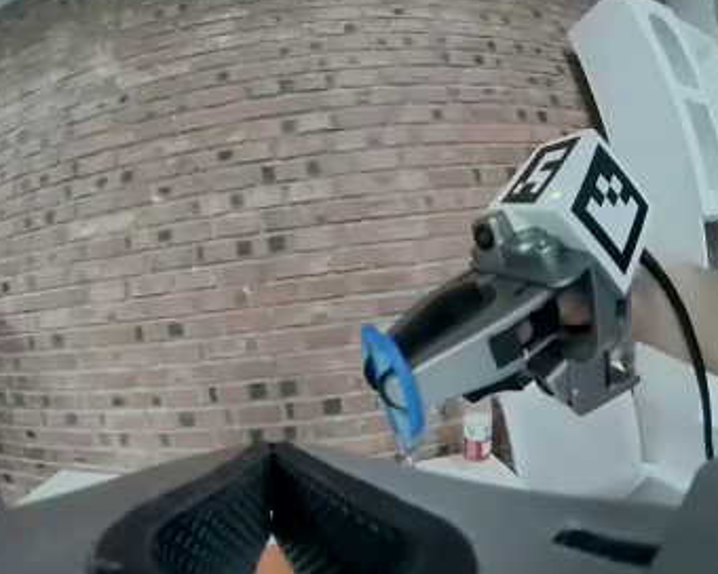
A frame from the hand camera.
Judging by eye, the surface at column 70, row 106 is 0.61m from the camera.
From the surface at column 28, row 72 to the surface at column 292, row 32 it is 0.89m.
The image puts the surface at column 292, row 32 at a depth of 0.75m.
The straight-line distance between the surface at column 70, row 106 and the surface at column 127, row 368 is 0.81m.
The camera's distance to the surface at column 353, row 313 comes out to 0.78m.
